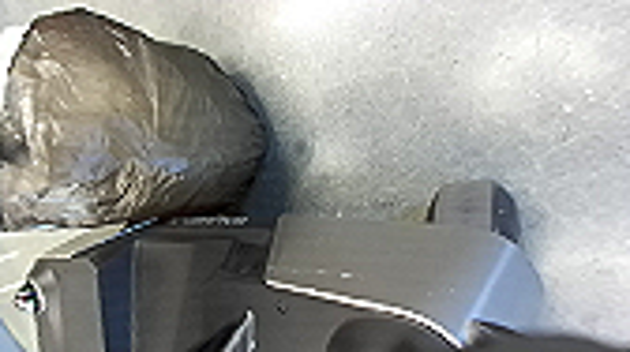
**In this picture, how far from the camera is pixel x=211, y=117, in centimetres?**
About 44.2 cm.

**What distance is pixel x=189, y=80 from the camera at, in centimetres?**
About 42.5 cm.

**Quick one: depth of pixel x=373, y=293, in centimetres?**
About 21.2 cm.

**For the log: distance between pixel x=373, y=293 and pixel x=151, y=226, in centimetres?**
About 36.2 cm.

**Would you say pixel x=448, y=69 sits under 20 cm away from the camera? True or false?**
False.

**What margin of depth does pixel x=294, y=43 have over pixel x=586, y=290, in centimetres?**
About 13.5 cm.

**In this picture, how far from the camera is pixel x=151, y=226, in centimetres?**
About 46.4 cm.

